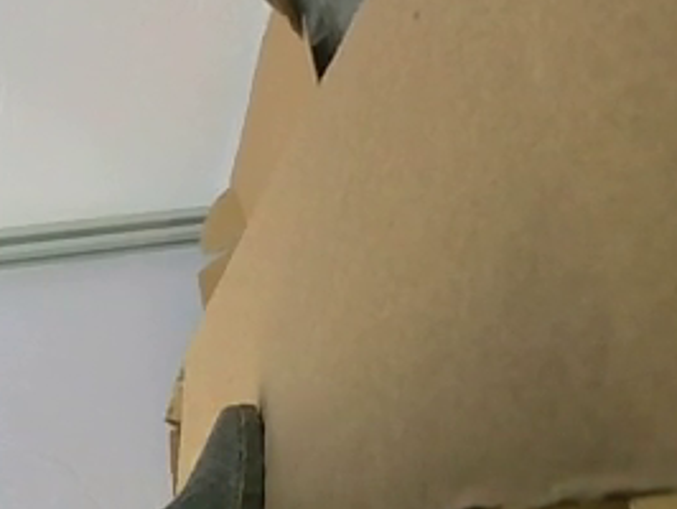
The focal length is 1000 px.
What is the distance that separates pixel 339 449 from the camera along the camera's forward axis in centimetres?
10.4

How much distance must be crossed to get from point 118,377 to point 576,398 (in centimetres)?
89.0

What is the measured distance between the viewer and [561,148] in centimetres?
7.4

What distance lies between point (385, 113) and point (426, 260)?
0.89 inches

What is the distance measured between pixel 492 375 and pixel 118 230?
0.925 m

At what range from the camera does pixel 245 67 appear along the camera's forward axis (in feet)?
2.700

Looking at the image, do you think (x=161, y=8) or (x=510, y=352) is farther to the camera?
(x=161, y=8)

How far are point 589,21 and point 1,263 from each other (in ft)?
3.064

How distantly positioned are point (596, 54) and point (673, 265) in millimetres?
18

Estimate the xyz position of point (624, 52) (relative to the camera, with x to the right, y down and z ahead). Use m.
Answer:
(0.019, -0.014, 0.069)

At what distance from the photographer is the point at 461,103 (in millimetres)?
91

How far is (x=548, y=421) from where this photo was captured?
2.77 inches

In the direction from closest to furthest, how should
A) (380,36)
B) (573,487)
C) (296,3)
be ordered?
(573,487) < (380,36) < (296,3)

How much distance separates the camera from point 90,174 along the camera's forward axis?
90.0 cm

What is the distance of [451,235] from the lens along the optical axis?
89 millimetres

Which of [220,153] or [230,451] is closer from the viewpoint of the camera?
[230,451]

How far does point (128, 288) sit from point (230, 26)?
310 millimetres

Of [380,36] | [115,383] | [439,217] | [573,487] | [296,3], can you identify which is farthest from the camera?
[115,383]

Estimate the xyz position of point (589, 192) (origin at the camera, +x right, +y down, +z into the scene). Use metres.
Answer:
(0.017, -0.004, 0.070)

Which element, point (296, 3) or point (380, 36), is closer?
point (380, 36)

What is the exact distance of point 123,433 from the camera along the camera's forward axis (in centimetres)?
89.7

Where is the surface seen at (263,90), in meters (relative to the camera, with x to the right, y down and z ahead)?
(-0.060, -0.128, 0.790)

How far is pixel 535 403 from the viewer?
72 mm
